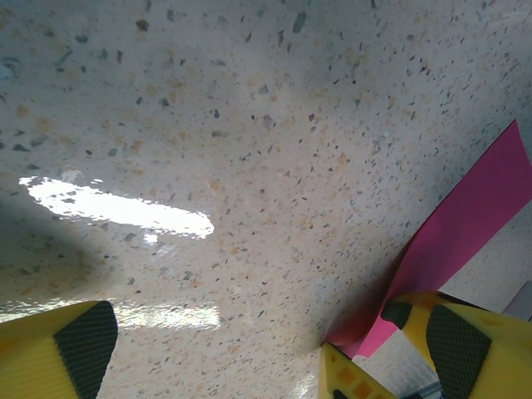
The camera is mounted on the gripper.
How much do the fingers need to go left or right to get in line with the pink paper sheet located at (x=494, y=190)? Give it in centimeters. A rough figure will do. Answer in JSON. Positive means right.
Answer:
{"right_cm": 16}
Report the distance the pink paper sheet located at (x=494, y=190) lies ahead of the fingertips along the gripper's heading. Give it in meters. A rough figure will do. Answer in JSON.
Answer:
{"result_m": 0.14}
